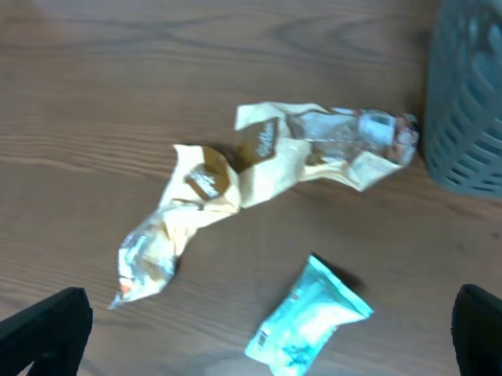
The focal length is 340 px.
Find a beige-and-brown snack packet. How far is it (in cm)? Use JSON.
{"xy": [200, 200], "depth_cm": 39.0}
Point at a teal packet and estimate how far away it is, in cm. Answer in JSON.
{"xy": [321, 306], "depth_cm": 33.6}
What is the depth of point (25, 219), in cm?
47.5
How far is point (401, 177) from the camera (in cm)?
40.6
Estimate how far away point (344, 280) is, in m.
0.378
